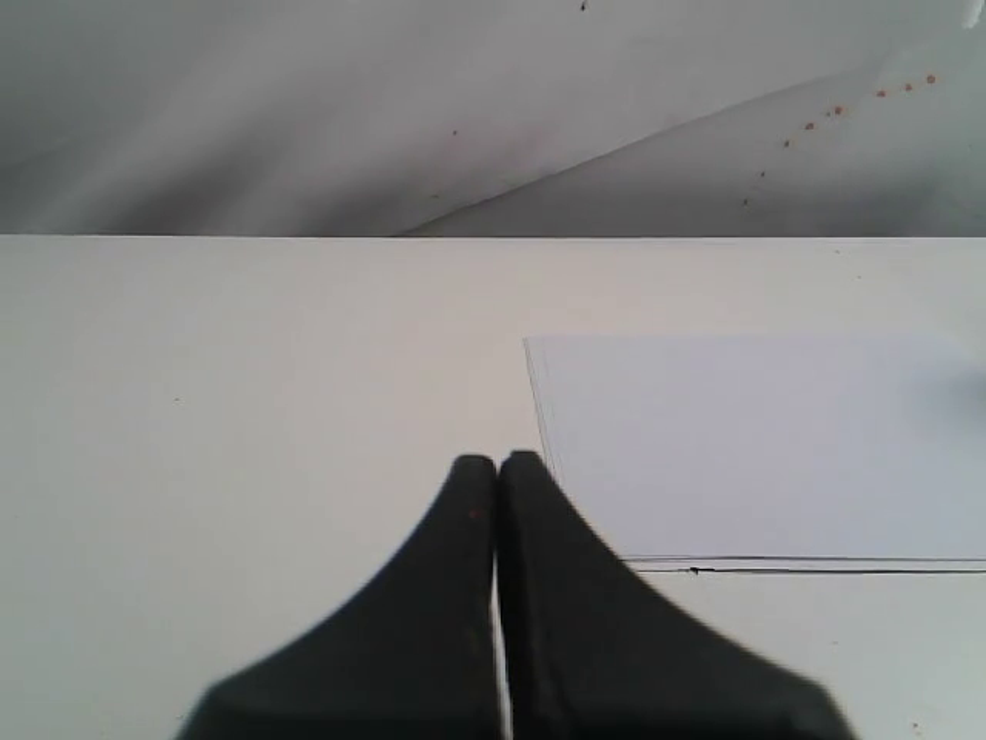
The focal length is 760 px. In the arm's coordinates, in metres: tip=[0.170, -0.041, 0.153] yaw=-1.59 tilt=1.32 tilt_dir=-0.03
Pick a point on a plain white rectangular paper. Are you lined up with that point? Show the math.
Plain white rectangular paper: pixel (755, 446)
Where the gripper would land if lowered straight down: below the image
Offset right in the image ≈ 0.165 m
Offset up in the image ≈ 0.255 m
Image right, in the arm's axes = (cos(yaw), sin(yaw)) = (cos(-1.59), sin(-1.59)) = (-0.019, -1.000)
Image up, in the arm's axes = (-sin(yaw), cos(yaw)) = (1.000, -0.019)
Move = offset right × image right + offset up × image up = 0.165 × (-0.019, -1.000) + 0.255 × (1.000, -0.019) = (0.252, -0.170) m
New position = tip + move = (0.170, -0.041) + (0.252, -0.170) = (0.422, -0.211) m
Distance to move = √(0.252² + (-0.170)²) = 0.304 m
Lined up (within 0.02 m)? 0.304 ≥ 0.02, so no
